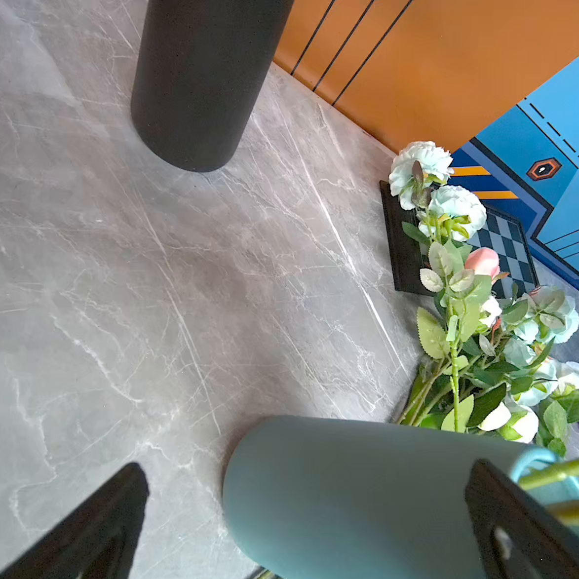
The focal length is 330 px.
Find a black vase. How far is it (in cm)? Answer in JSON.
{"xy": [209, 42], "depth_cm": 22.1}
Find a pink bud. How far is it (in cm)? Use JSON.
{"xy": [482, 262], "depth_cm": 40.8}
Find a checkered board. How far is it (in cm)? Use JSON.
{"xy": [502, 235], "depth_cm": 55.6}
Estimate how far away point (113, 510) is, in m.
0.075
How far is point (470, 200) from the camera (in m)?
0.386
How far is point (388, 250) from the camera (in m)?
0.447
